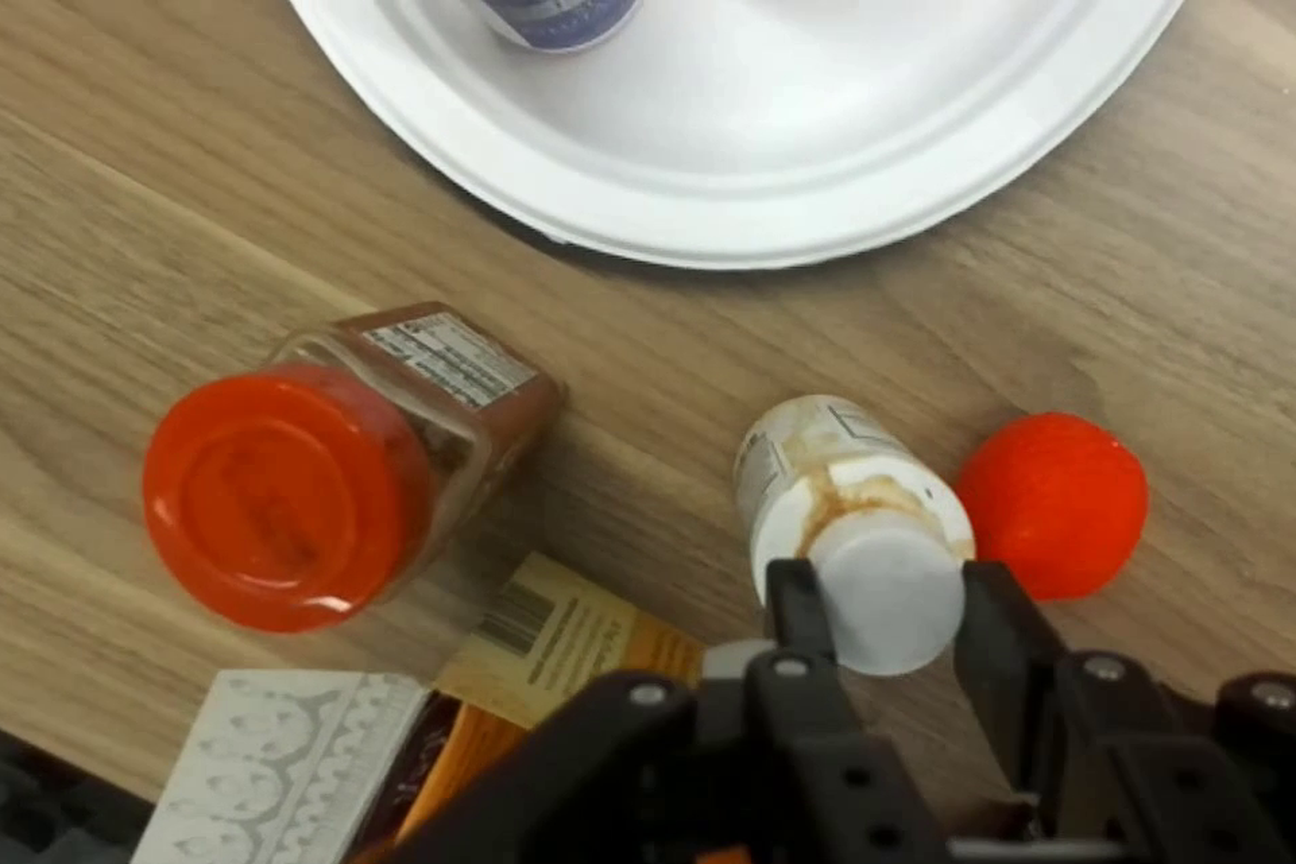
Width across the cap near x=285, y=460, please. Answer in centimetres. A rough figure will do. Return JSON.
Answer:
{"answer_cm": 5}
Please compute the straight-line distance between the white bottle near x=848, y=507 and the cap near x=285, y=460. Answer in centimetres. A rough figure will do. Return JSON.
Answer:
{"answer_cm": 9}
